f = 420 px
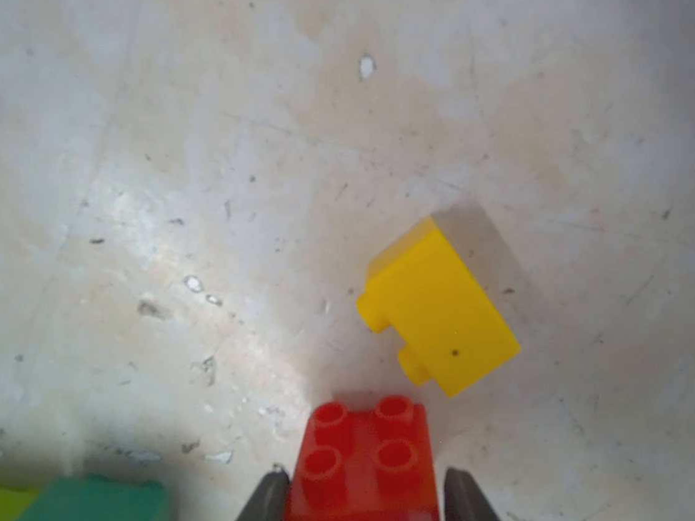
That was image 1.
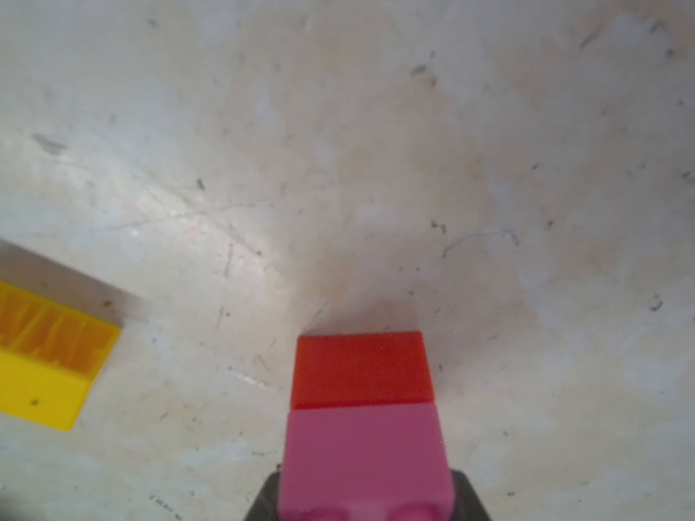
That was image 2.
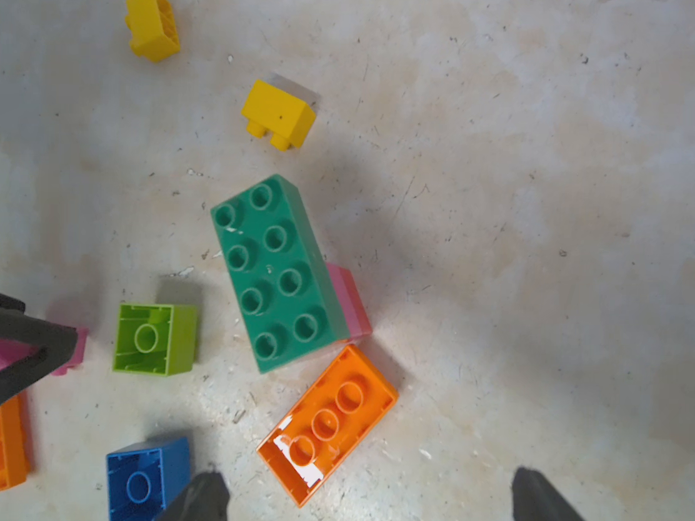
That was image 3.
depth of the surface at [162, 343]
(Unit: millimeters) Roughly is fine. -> 211 millimetres.
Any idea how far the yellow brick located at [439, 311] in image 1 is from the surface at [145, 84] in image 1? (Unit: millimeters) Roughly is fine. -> 81 millimetres.
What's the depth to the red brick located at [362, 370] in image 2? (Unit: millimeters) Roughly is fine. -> 97 millimetres.
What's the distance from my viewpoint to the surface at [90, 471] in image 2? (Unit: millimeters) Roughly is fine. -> 140 millimetres.
